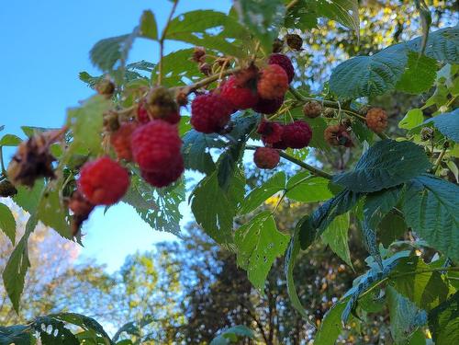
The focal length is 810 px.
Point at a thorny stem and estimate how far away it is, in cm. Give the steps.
Position in the image: (333, 107)
Edge pixels: (290, 88), (387, 136)
Size in the image = √((387 − 290)² + (136 − 88)²) = 108 px
True size ≈ 5.2 cm
Distance from the camera = focal length × true size / size in the image = 810 × 5.2 / 108 = 39.0 cm
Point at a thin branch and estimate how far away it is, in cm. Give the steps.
Position in the image: (299, 164)
Edge pixels: (246, 145), (331, 177)
Size in the image = √((331 − 246)² + (177 − 145)²) = 91 px
True size ≈ 4.7 cm
Distance from the camera = focal length × true size / size in the image = 810 × 4.7 / 91 = 41.8 cm
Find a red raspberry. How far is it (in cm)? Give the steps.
Position in the image: (103, 181)
Edge pixels: (78, 179), (128, 183)
Size in the image = √((128 − 78)² + (183 − 179)²) = 50 px
True size ≈ 1.7 cm
Distance from the camera = focal length × true size / size in the image = 810 × 1.7 / 50 = 27.5 cm
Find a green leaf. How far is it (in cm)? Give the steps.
Position in the image: (385, 166)
Edge pixels: (334, 182), (423, 153)
Size in the image = √((423 − 334)² + (182 − 153)²) = 94 px
True size ≈ 4.3 cm
Distance from the camera = focal length × true size / size in the image = 810 × 4.3 / 94 = 37.1 cm
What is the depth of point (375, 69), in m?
0.37
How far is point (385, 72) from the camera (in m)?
0.37
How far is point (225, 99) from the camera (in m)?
0.30
